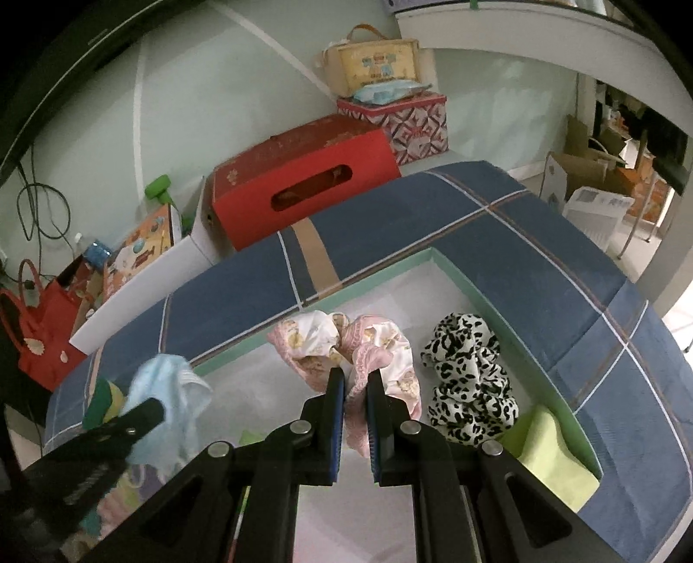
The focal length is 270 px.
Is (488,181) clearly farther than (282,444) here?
Yes

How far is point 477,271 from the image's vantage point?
22.7 cm

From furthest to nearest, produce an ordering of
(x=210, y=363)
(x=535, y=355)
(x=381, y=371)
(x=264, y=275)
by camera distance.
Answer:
(x=264, y=275)
(x=210, y=363)
(x=535, y=355)
(x=381, y=371)

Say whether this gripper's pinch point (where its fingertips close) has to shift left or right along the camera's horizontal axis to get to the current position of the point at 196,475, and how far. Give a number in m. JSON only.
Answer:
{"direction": "left", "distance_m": 0.041}

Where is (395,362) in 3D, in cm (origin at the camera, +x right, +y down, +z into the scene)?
(2.2, 2.8, 12.7)

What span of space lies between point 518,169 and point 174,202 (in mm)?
1333

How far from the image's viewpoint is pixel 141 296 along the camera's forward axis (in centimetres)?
35.6

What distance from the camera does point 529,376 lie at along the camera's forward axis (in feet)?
0.495

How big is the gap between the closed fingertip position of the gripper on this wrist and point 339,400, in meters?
0.037

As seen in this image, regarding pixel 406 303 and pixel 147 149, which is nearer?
pixel 406 303

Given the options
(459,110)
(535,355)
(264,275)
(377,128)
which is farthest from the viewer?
(459,110)

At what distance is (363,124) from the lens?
1.438ft

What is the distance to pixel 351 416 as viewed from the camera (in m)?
0.116

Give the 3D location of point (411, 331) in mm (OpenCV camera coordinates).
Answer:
(49, 20, 212)

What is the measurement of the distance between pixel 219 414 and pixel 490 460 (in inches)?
8.80

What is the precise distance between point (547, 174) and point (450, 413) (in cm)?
59.1

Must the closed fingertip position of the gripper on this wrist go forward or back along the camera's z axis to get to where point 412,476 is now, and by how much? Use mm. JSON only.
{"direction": "back", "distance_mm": 68}

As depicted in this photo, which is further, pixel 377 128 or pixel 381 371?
pixel 377 128

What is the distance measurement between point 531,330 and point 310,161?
40.6 centimetres

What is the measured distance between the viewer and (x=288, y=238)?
1.091 feet

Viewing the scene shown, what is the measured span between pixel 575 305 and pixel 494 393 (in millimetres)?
129

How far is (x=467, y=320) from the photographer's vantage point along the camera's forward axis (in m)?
0.176

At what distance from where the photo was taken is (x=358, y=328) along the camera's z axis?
0.130 m

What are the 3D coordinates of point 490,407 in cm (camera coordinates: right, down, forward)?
(8.6, 6.3, 14.0)

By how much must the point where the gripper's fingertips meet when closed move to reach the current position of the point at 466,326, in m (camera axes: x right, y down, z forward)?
(0.079, -0.022, 0.044)

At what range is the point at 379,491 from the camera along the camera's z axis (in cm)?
14.8

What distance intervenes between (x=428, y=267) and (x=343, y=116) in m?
0.510
